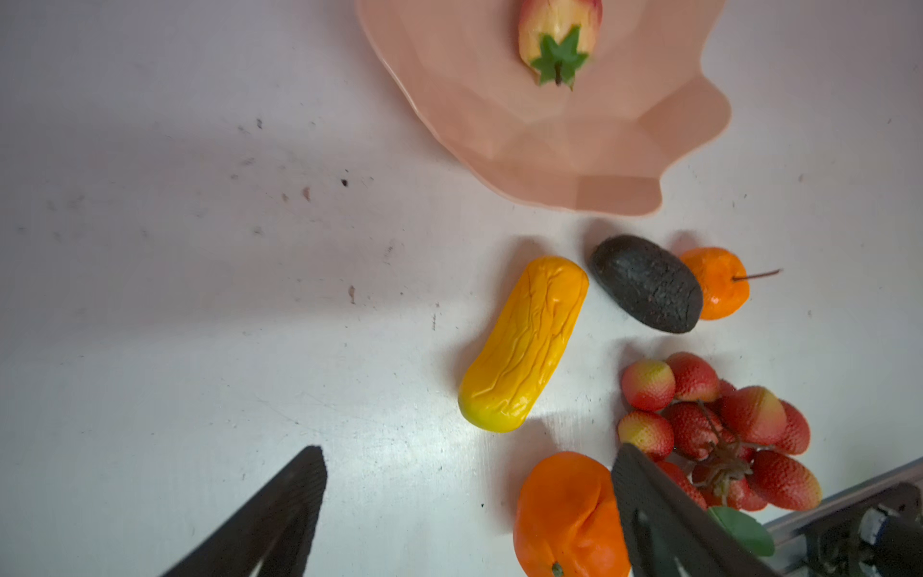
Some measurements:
Suppose the frame gets spun around a half turn. Would the yellow-orange gourd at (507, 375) then be to the right or left of the dark avocado?
[A] right
[B] left
[A]
Is it true or false that the yellow-orange gourd lies on the side of the dark avocado opposite the left?
[A] true
[B] false
[B]
Reading the picture as a north-up map, is the dark avocado further north than the yellow-orange gourd?
[A] yes
[B] no
[A]
